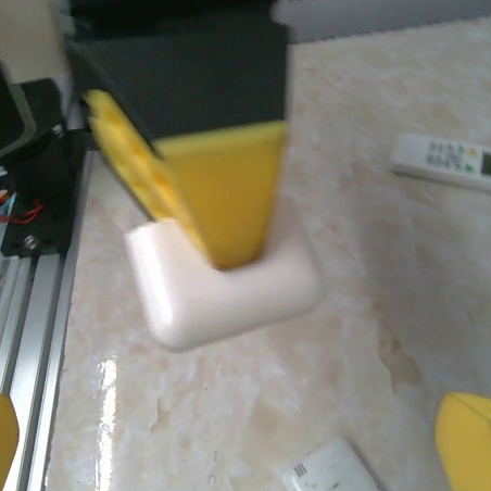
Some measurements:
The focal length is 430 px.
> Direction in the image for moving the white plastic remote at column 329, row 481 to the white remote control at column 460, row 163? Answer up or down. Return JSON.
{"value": "up"}
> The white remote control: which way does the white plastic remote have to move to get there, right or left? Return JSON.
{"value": "right"}
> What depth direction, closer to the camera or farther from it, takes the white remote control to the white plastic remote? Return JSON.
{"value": "closer"}
